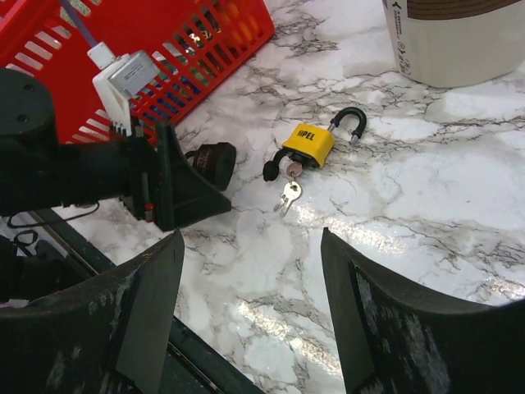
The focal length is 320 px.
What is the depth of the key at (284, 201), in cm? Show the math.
True span: about 3.8 cm
Edge pixels: (276, 211), (298, 184)
Span in pixels = sqrt((298 - 276)^2 + (211 - 184)^2) = 35 px
Distance from the camera = focal length * true span / span in pixels = 320 * 3.8 / 35 = 34.7 cm
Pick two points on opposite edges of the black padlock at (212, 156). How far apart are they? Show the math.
True span: about 5.7 cm
Edge pixels: (201, 145), (232, 174)
Span in pixels = sqrt((232 - 201)^2 + (174 - 145)^2) = 42 px
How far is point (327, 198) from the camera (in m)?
0.336
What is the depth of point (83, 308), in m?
0.070
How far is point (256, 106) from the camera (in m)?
0.426
